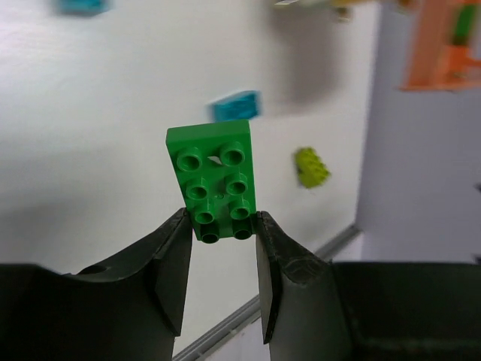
Give your best guess for how wide the dark green lego @ (x=211, y=154) is. I need it in cm.
3.1 centimetres, roughly.

What's the camera depth reading for the dark green lego @ (x=211, y=154), in cm?
The camera is 11.4 centimetres from the dark green lego @ (x=211, y=154).

